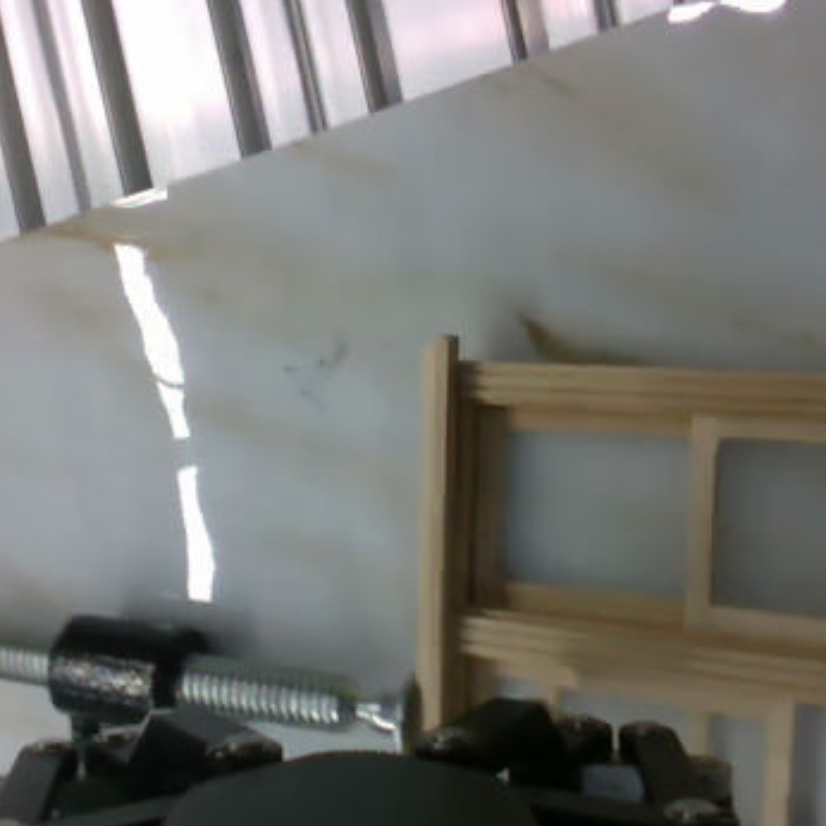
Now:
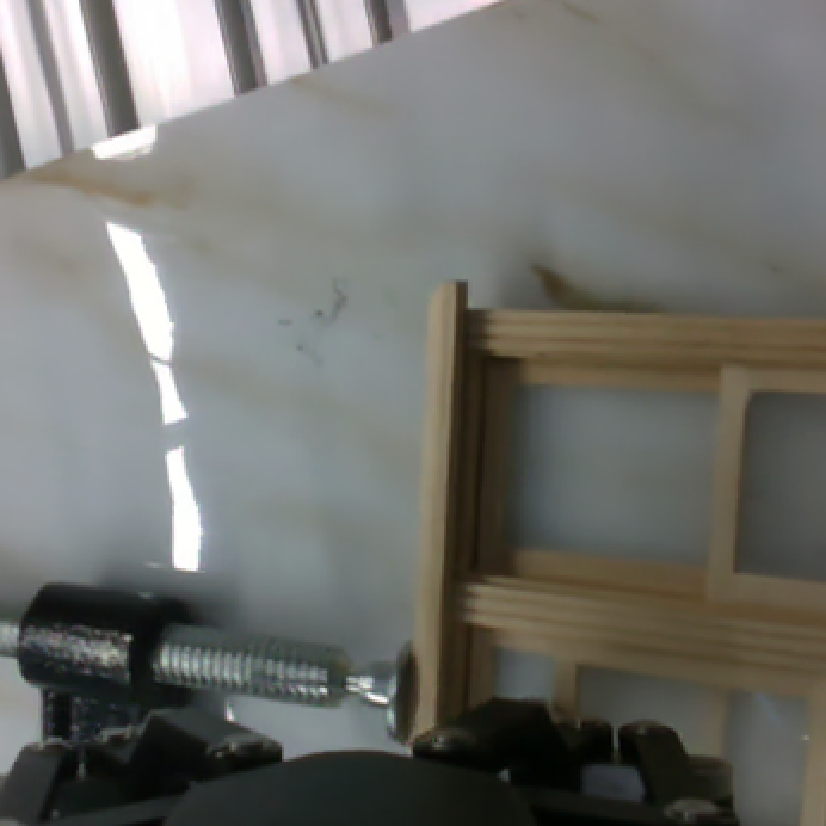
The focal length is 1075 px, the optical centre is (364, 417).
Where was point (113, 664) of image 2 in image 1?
[137, 693]
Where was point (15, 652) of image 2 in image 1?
[45, 682]
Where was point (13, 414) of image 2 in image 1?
[36, 454]
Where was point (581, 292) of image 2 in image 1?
[564, 343]
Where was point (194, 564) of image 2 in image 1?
[208, 596]
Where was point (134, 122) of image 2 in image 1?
[148, 182]
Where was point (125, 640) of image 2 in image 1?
[148, 670]
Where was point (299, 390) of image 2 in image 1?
[305, 433]
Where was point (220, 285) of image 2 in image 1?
[229, 334]
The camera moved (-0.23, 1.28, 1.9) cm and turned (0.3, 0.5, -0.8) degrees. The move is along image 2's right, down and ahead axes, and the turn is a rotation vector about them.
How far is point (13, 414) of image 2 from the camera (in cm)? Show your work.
Same point in image 1: (36, 454)
Lens distortion: small
Corrected for the turn = (36, 454) rotated by (-0.3, -0.5, 0.8) degrees = (25, 455)
Disparity in y = 455 - 414 = 41 px
Pixels from centre = 455 - 417 = 38 px
Depth = (focal length * move down - pixels from centre * move ahead) / disparity = (1075 * 1.28 - 38 * 1.9) / 41 = (1376 - 72.2) / 41 = 1303.8 / 41 = 31.8 cm
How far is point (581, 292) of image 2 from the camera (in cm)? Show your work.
Same point in image 1: (564, 343)
Lens distortion: small
Corrected for the turn = (564, 343) rotated by (-0.3, -0.5, 0.8) degrees = (555, 351)
Disparity in y = 351 - 292 = 59 px
Pixels from centre = 351 - 417 = -66 px
Depth = (focal length * move down - pixels from centre * move ahead) / disparity = (1075 * 1.28 - (-66) * 1.9) / 59 = (1376 - (-125.4)) / 59 = 1501.4 / 59 = 25.4 cm
